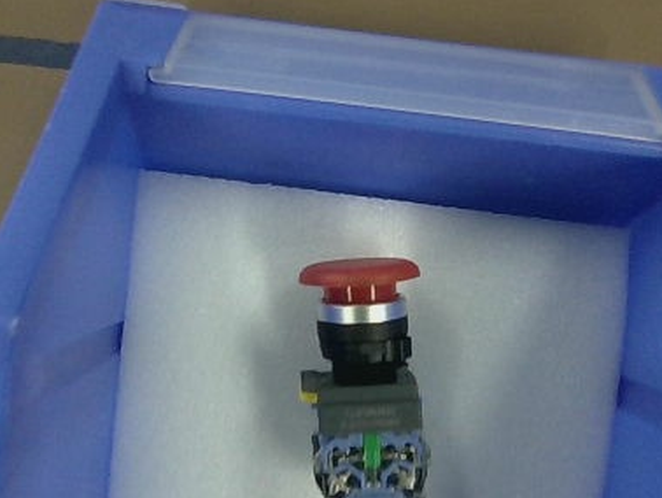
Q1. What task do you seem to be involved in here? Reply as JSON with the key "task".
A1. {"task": "probably picking a part from a bin or placing it there"}

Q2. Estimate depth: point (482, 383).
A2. 28.5 cm

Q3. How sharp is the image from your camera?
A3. The image is somewhat soft and grainy, so fine details such as small lettering are hard to read.

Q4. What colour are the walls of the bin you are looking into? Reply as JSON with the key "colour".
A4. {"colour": "blue"}

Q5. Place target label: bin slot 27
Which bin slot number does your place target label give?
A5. The label gives bin slot 27.

